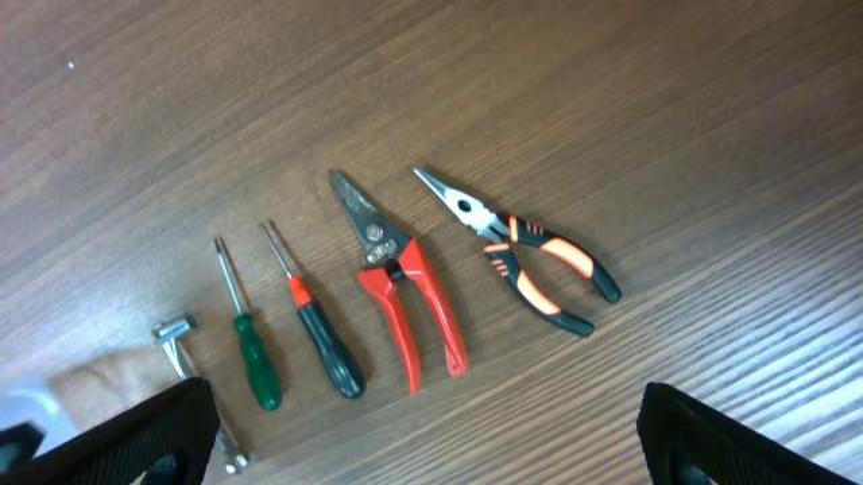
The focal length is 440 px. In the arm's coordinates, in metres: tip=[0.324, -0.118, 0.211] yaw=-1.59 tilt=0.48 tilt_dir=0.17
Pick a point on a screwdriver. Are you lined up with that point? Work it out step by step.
Screwdriver: at (343, 368)
Going straight down, the gripper lands at: (459, 301)
Gap right in the picture ~ -0.081 m
Gap up in the picture ~ -0.047 m
Picture right, in the arm's axes = (cos(yaw), sin(yaw)) = (cos(-1.59), sin(-1.59)) = (-0.019, -1.000)
Picture up, in the arm's axes = (-sin(yaw), cos(yaw)) = (1.000, -0.019)
Move = gap right * picture right + gap up * picture up = -0.081 * (-0.019, -1.000) + (-0.047) * (1.000, -0.019) = (-0.045, 0.082) m
New position = tip + move = (0.324, -0.118) + (-0.045, 0.082) = (0.279, -0.036) m
Length of the move = sqrt((-0.045)**2 + 0.082**2) = 0.094 m
Lined up (within 0.02 m)? 0.094 >= 0.02, so no
